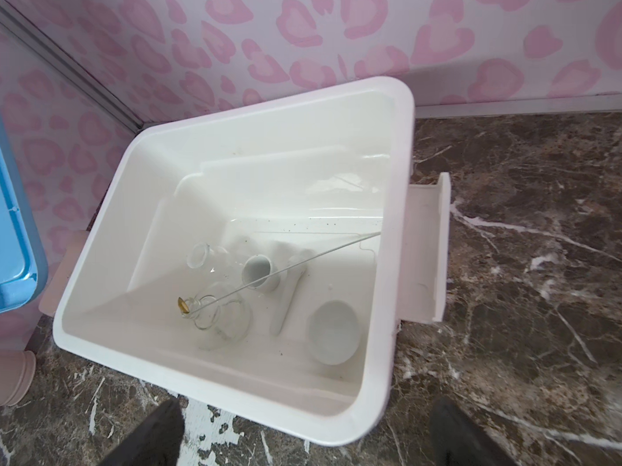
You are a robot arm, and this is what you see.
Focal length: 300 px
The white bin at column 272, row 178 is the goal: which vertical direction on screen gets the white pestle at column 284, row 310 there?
up
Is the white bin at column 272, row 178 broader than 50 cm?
no
